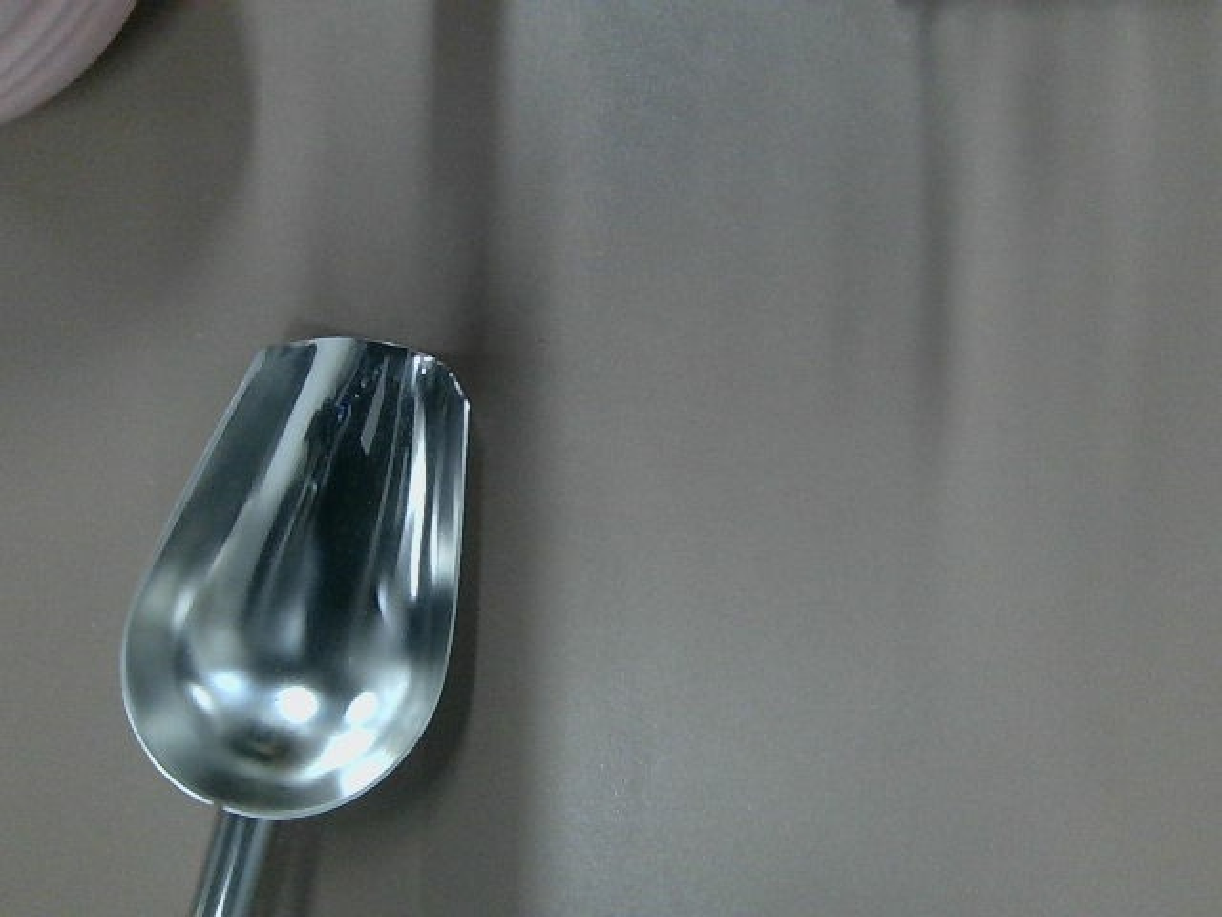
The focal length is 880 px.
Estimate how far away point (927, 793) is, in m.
0.298
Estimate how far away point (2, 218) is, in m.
0.303
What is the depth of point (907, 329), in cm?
29.2
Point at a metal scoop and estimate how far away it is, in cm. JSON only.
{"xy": [296, 595], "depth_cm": 26.2}
